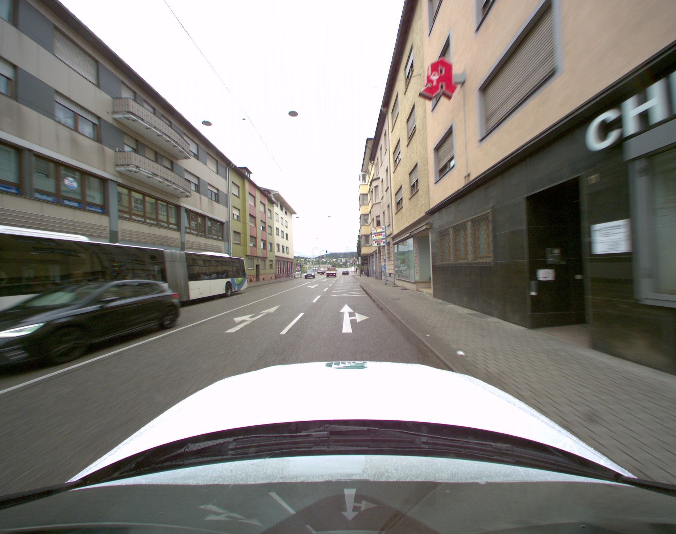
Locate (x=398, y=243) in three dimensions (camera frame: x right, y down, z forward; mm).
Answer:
(3986, -1540, 18119)

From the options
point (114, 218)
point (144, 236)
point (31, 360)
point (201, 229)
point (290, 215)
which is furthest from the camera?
point (290, 215)

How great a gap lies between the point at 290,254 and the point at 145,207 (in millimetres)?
40429

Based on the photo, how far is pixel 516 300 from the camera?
5849 millimetres

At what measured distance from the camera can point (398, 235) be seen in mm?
18362

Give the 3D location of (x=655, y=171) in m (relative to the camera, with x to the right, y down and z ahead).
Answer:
(4.16, -1.23, 3.36)

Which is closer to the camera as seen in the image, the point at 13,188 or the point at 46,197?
the point at 13,188

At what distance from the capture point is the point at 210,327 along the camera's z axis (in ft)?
23.8

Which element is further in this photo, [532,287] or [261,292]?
[261,292]

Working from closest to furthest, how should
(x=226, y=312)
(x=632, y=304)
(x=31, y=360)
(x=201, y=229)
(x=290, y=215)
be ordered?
(x=632, y=304), (x=31, y=360), (x=226, y=312), (x=201, y=229), (x=290, y=215)

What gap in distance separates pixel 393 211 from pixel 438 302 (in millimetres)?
11219

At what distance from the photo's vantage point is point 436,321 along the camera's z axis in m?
7.04

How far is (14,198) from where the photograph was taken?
9980mm

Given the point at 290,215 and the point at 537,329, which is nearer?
the point at 537,329

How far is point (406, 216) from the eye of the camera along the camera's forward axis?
52.4 feet

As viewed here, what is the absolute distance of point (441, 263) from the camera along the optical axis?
1039cm

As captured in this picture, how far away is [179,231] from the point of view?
20002 mm

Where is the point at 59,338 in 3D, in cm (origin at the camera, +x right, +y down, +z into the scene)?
(-498, 127, 445)

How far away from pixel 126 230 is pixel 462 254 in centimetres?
1813

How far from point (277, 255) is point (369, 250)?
18693 millimetres

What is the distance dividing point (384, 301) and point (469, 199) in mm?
5567

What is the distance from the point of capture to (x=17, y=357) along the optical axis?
4354 millimetres

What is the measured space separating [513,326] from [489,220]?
9.08 ft
